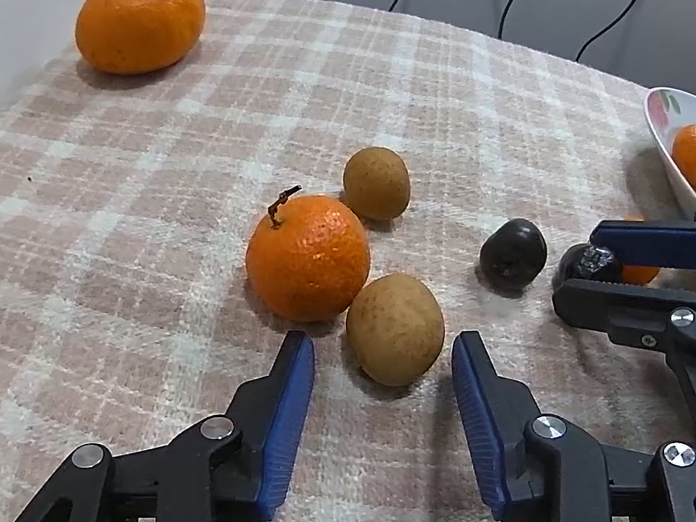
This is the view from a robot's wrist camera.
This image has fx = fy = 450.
- Reading this photo right to left, which comes first, the dark fruit located at (x=514, y=252) or the brown fruit located at (x=378, y=190)?
= the dark fruit
- Would pushing the brown fruit located at (x=378, y=190) to the right, as seen from the camera, move it toward the dark fruit located at (x=514, y=252)?
= yes
